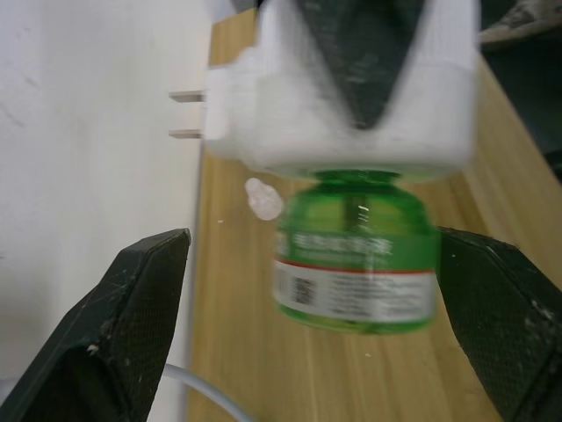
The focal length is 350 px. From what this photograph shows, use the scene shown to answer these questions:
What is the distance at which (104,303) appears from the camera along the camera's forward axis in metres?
0.063

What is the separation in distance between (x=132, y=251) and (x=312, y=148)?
1.80 inches

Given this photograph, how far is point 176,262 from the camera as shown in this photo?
8.7cm

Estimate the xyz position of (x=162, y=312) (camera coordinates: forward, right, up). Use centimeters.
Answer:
(7.7, -2.7, -2.3)

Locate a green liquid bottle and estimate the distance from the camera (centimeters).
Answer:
(356, 265), 7.6 centimeters

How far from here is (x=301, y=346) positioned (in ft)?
0.803

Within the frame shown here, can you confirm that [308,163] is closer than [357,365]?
Yes

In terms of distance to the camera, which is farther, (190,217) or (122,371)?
(190,217)

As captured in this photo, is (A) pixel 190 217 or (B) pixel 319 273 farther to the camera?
(A) pixel 190 217

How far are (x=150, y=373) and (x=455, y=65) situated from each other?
89 millimetres

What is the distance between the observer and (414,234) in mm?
80

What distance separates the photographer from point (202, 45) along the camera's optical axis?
446 millimetres

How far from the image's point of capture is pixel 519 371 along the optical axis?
0.065 m

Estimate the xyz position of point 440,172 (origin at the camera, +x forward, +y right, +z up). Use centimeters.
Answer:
(7.8, 3.6, 0.9)

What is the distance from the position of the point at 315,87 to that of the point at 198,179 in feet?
0.983

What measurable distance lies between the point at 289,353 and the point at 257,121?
20.9cm

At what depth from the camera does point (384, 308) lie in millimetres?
76

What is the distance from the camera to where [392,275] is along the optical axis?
0.076 metres
